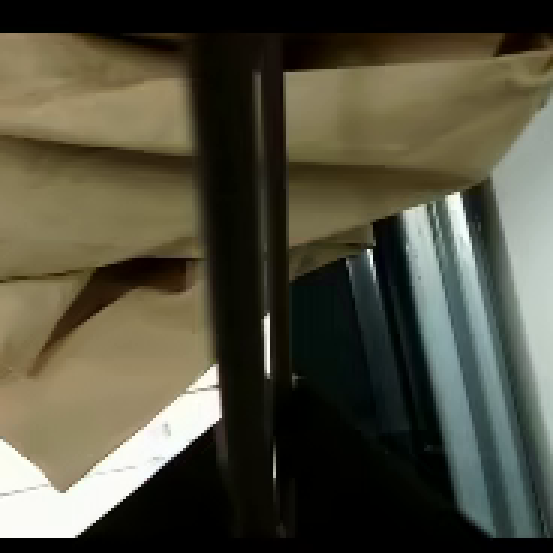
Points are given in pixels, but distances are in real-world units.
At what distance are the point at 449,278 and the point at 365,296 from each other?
1.45 inches

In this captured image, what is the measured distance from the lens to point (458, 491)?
296 mm

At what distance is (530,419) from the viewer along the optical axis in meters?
0.303

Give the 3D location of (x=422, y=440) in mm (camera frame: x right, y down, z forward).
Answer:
(59, 67, 294)

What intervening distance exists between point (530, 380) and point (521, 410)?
13 millimetres

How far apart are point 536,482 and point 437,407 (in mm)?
54

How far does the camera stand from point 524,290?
0.306m

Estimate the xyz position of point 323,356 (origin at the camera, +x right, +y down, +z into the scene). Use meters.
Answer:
(0.018, 0.032, 0.287)

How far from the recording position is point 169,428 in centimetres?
26.6

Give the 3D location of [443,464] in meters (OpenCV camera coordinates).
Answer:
(0.068, 0.077, 0.295)

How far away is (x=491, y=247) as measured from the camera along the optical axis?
0.305 meters

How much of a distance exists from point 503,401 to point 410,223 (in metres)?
0.084

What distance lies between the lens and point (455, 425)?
297mm

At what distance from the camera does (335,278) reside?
290 mm

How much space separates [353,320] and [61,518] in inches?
5.24

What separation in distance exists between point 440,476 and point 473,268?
0.087 meters

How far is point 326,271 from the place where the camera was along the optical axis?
28.9 centimetres

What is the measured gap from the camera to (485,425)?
29.9 cm
